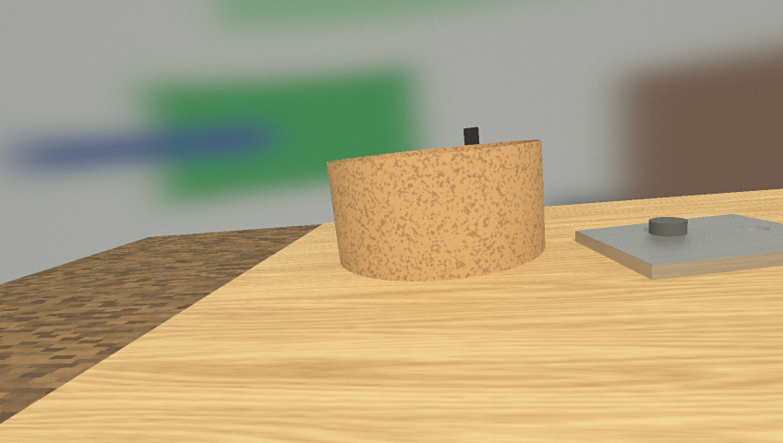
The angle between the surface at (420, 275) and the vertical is 1 degree.
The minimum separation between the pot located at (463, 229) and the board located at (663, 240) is 29 mm.
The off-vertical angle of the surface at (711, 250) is 90 degrees.
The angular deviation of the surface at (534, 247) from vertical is 1 degree.
